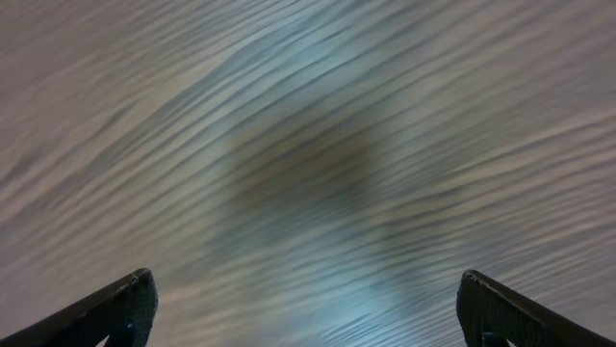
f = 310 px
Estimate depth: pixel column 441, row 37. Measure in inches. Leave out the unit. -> 7.0
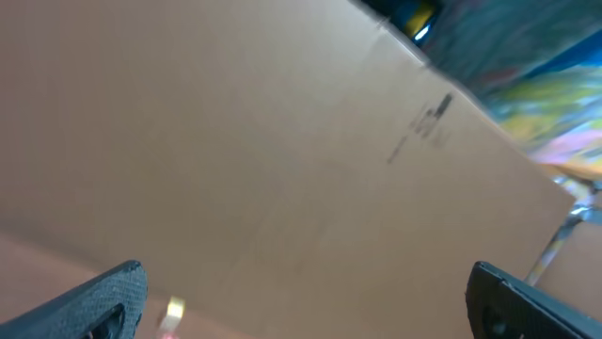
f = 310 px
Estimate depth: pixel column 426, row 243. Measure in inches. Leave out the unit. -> 31.7
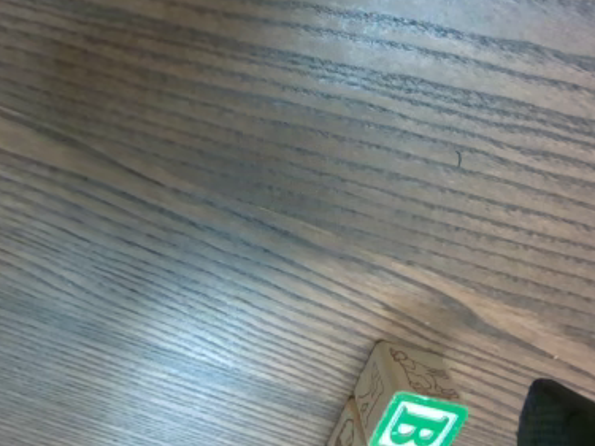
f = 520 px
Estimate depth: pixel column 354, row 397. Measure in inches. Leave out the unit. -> 8.7
